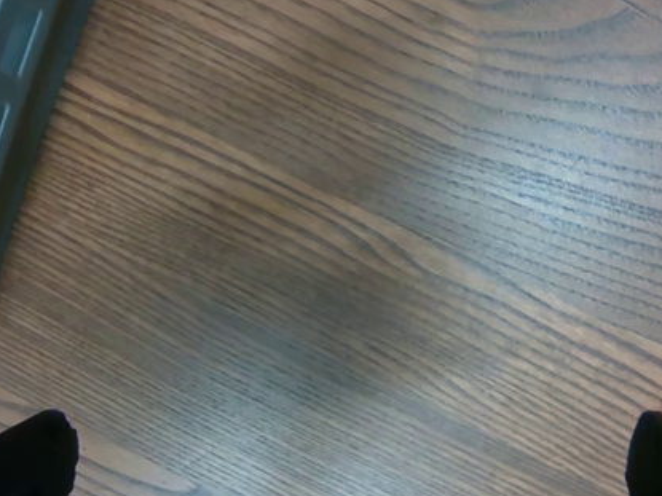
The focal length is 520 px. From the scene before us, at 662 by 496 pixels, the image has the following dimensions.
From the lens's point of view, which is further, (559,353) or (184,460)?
(184,460)

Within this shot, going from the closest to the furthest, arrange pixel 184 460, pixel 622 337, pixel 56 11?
pixel 56 11, pixel 622 337, pixel 184 460

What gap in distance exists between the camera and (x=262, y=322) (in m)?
0.25

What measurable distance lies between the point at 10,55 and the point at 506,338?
8.99 inches

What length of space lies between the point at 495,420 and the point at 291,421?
0.10 m

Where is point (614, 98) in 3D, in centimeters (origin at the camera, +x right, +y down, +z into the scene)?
(12.1, -6.4, 21.8)

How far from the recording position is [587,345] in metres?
0.23

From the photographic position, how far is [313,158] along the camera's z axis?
234mm

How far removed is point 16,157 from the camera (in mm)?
235

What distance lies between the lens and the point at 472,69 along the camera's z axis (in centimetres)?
22.2

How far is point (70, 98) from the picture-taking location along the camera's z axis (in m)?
0.24

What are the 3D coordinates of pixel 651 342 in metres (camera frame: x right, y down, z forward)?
(0.145, 0.043, 0.228)

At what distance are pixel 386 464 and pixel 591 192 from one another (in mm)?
158

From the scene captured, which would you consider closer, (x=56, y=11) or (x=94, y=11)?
(x=56, y=11)

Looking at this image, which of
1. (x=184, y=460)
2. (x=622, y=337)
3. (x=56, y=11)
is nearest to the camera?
(x=56, y=11)

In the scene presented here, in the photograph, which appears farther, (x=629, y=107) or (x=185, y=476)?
(x=185, y=476)

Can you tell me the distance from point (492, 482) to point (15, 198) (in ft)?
0.86

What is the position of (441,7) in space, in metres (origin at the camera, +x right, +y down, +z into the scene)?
(0.047, -0.103, 0.221)

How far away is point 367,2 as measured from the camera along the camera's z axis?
224 millimetres

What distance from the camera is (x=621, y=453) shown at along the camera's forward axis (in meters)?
0.09

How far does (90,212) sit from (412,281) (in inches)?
6.11

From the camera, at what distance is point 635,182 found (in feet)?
0.72

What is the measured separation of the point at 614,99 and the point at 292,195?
5.72 inches
